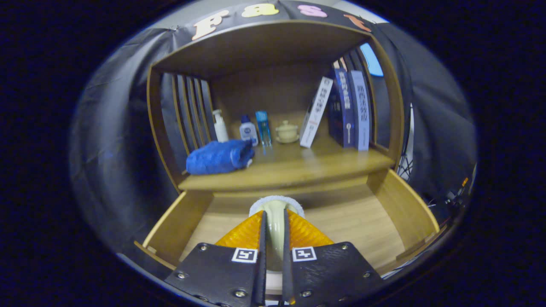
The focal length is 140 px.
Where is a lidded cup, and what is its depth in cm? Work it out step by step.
Pixel: (286, 131)
Endpoints: (275, 131), (297, 131)
Apparent size = 297 - 275 = 22 px
Real size ≈ 7.5 cm
Distance from the camera = focal length × real size / apparent size = 140 × 7.5 / 22 = 47.7 cm
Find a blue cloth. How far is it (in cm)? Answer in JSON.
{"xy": [219, 156], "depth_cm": 30.5}
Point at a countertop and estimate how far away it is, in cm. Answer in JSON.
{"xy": [298, 168], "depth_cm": 29.7}
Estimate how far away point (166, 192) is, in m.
0.540
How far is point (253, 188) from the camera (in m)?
0.263
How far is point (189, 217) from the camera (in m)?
0.271
